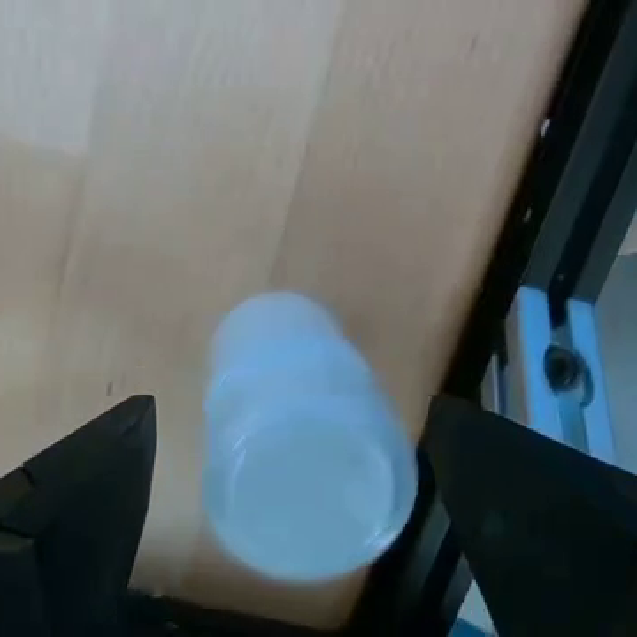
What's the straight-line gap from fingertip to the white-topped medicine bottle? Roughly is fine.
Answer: 28 mm
